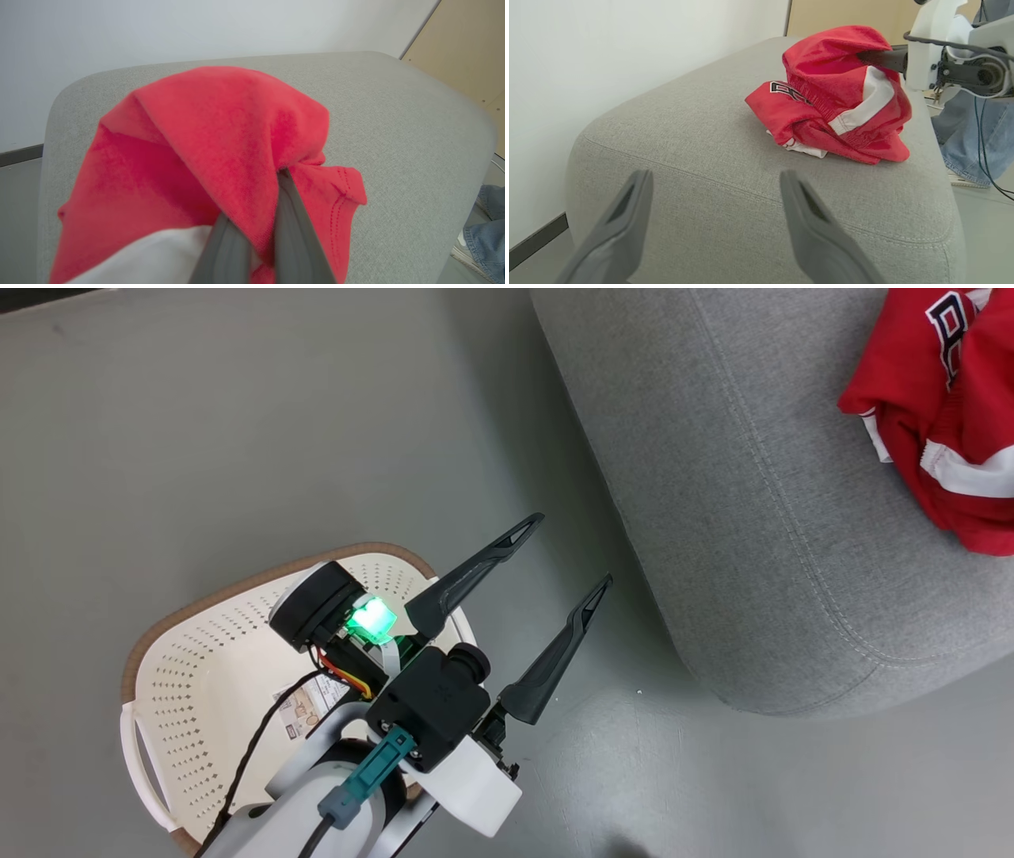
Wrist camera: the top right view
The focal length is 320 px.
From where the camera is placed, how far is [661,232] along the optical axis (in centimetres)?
42.7

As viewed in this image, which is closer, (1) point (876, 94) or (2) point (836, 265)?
(2) point (836, 265)

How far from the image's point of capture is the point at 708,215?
0.400m

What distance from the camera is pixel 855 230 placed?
1.206 feet

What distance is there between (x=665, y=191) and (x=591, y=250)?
0.360 meters

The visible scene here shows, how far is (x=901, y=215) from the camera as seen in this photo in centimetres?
38.0

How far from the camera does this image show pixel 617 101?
79.4 centimetres

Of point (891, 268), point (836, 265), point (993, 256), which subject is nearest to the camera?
point (836, 265)

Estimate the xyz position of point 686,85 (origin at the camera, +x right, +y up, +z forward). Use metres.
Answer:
(-0.148, 0.111, 0.624)

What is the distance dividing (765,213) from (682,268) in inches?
6.14

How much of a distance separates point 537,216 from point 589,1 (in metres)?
0.481

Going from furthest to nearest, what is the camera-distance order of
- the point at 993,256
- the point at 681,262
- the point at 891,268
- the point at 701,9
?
the point at 701,9 > the point at 993,256 > the point at 681,262 > the point at 891,268

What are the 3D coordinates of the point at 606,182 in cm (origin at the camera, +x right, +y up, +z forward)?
(-22.5, -5.8, 44.4)

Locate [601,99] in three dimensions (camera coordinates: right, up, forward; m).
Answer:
(-0.386, 0.104, 0.744)

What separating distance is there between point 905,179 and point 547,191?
27.84 inches

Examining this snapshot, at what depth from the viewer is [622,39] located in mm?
752

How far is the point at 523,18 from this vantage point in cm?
52.3

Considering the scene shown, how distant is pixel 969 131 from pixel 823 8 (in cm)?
107.8

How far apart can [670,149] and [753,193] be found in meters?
0.135

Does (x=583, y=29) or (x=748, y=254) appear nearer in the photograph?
(x=748, y=254)

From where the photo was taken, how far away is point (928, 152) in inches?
20.24

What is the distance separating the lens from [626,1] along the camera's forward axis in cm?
73.3

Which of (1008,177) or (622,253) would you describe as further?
(1008,177)
